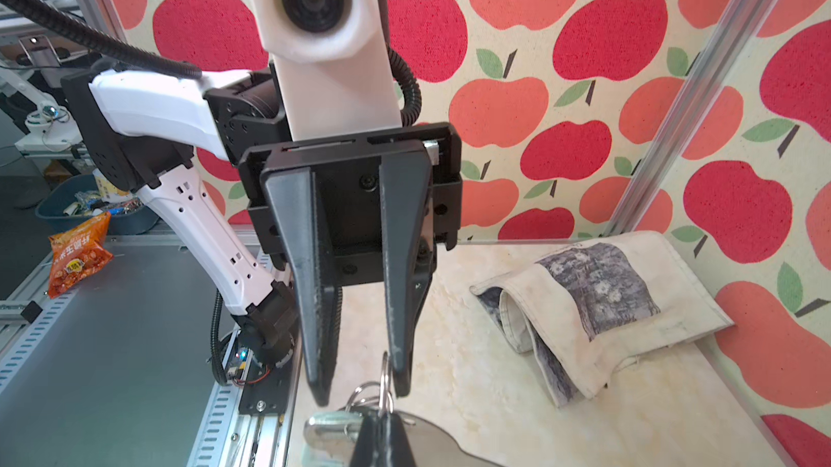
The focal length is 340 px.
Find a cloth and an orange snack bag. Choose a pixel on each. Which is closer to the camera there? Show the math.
Cloth: at (608, 301), depth: about 59.7 cm
Orange snack bag: at (80, 254), depth: about 68.3 cm
Comparison: 59.7 < 68.3
Closer to the camera: cloth
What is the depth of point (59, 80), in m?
0.304
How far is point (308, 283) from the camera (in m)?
0.110
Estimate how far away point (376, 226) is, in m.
0.149
